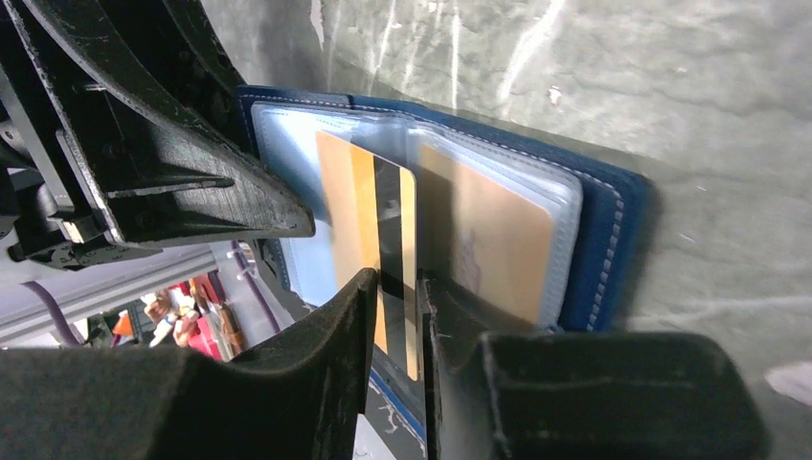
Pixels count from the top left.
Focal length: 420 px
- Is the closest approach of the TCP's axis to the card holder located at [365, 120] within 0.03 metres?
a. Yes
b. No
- b.
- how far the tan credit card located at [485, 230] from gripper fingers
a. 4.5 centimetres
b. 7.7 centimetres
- a.
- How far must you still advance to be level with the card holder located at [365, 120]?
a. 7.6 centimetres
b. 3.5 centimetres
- b.
